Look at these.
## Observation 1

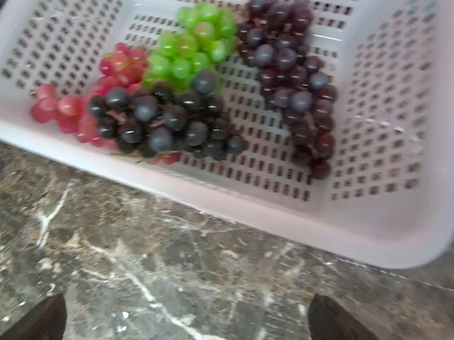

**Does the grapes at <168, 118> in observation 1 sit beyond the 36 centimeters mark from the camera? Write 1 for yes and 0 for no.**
0

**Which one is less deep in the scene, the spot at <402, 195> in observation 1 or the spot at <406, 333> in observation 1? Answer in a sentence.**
The nearer to the camera, of the spot at <402, 195> in observation 1 and the spot at <406, 333> in observation 1, is the spot at <402, 195> in observation 1.

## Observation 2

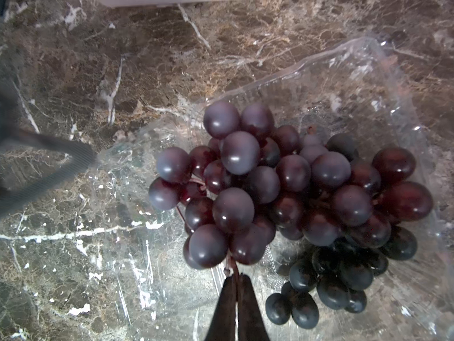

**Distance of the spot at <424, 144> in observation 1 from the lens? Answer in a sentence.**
The camera sees the spot at <424, 144> in observation 1 at a depth of 18.9 centimeters.

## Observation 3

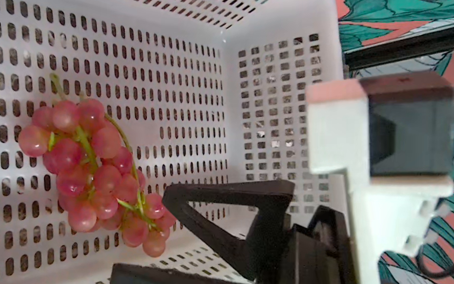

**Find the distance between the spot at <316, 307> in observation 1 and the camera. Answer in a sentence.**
The distance between the lens and the spot at <316, 307> in observation 1 is 10.0 centimeters.

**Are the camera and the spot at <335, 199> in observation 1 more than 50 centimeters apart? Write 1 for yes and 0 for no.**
0

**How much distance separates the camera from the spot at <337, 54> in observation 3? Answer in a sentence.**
The spot at <337, 54> in observation 3 appears at a camera distance of 37.8 centimeters.

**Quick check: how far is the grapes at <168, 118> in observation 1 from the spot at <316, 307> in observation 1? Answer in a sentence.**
The straight-line distance between the grapes at <168, 118> in observation 1 and the spot at <316, 307> in observation 1 is 13.8 centimeters.

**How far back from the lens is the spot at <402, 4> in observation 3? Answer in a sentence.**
Looking through the camera, the spot at <402, 4> in observation 3 is about 60.9 centimeters away.

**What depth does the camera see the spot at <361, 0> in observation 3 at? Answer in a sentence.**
The distance from the camera to the spot at <361, 0> in observation 3 comes out to 58.0 centimeters.

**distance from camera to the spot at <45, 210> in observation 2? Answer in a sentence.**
The spot at <45, 210> in observation 2 appears at a camera distance of 24.7 centimeters.

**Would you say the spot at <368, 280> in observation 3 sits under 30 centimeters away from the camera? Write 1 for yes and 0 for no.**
1

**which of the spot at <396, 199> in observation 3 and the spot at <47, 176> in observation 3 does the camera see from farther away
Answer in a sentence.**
Comparing how far the spot at <396, 199> in observation 3 and the spot at <47, 176> in observation 3 are from the camera, the farther is the spot at <47, 176> in observation 3.

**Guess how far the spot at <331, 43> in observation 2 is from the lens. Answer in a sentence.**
The estimated depth of the spot at <331, 43> in observation 2 from the camera is 17.1 centimeters.

